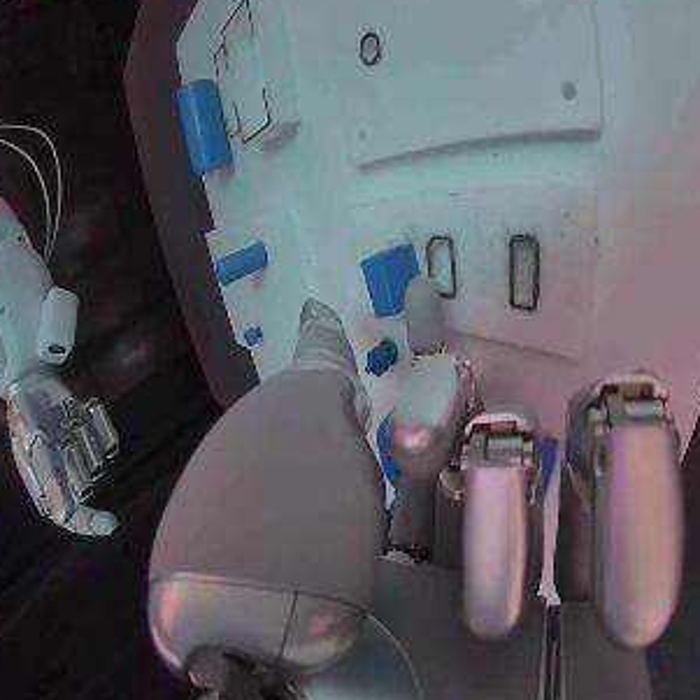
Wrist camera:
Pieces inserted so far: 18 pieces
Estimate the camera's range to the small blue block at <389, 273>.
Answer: 135 mm
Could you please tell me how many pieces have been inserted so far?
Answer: So far, 18 pieces have been inserted.
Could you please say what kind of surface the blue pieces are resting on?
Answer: A pale, whitish board-like surface.
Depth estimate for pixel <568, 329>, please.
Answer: 104 mm
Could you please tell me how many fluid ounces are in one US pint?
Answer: There are 16 US fluid ounces in one US pint.
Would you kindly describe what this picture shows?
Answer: A metallic robot hand reaches over a pale surface with several blue pieces and dark-outlined openings, while another robot hand is visible at the left.
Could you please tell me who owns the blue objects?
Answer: The photo can't show that.
